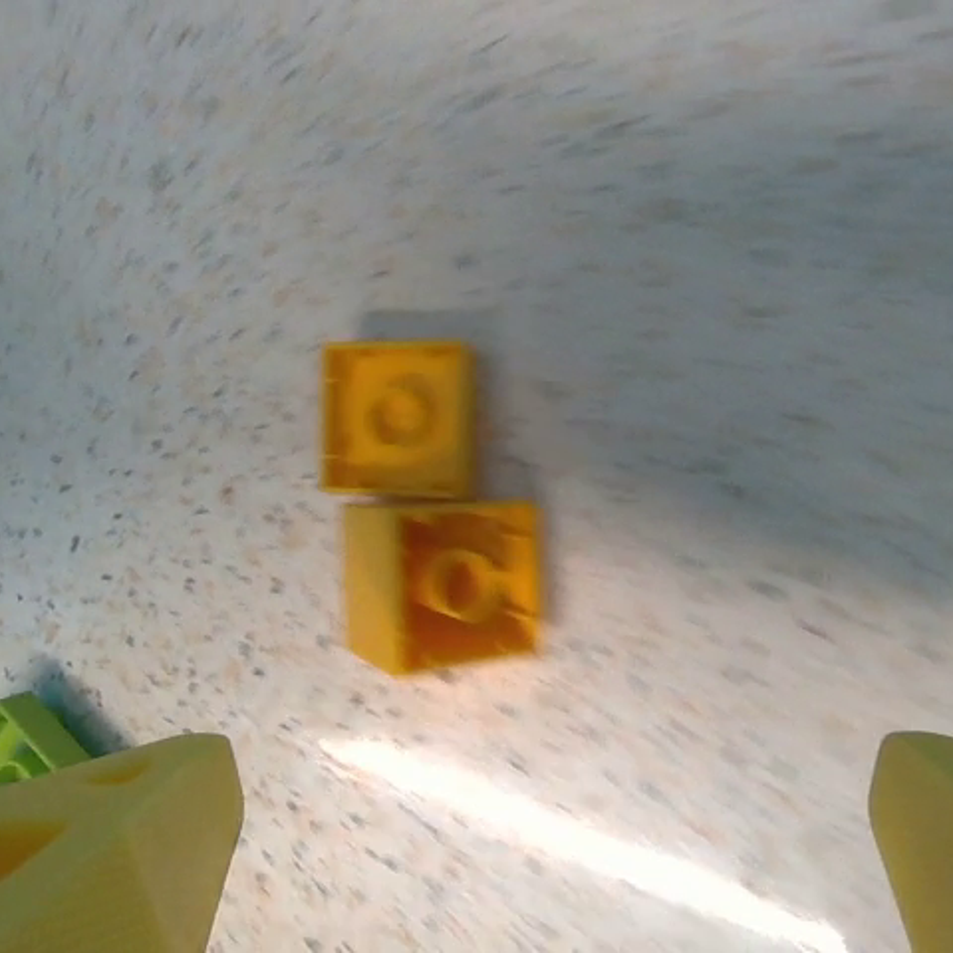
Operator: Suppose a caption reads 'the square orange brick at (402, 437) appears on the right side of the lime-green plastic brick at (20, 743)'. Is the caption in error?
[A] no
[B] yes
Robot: [A]
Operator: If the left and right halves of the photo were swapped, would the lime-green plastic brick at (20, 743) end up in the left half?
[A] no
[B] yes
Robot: [A]
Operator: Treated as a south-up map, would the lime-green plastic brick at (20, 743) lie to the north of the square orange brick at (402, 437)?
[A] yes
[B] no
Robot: [A]
